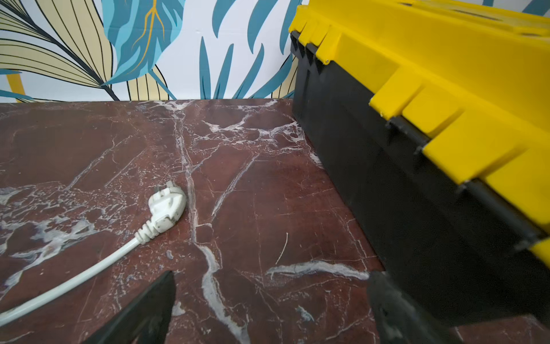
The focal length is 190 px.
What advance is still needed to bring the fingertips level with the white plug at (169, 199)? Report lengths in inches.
3.9 in.
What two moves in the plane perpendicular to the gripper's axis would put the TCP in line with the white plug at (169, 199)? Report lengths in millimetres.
104 mm left; 26 mm down.
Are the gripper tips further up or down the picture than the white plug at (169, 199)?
Down.
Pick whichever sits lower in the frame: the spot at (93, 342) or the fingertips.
The spot at (93, 342).
